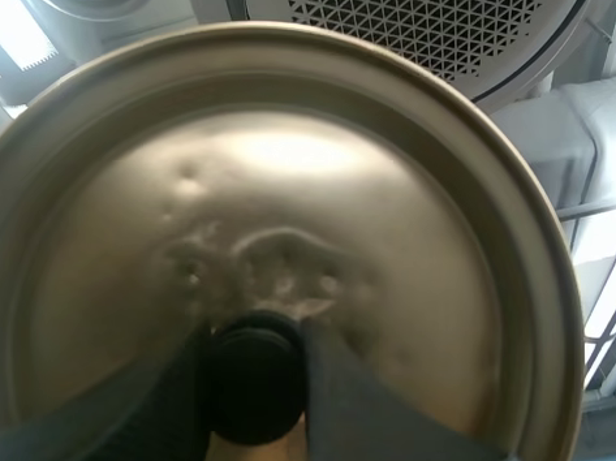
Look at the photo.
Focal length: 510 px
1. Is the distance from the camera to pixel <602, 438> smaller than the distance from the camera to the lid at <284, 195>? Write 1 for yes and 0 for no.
0
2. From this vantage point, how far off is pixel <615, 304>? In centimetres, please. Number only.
222.3
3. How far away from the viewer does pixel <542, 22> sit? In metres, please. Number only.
1.059
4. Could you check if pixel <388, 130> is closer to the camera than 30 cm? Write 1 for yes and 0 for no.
1
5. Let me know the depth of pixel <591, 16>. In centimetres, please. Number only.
109.0
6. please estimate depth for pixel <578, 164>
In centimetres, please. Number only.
161.1
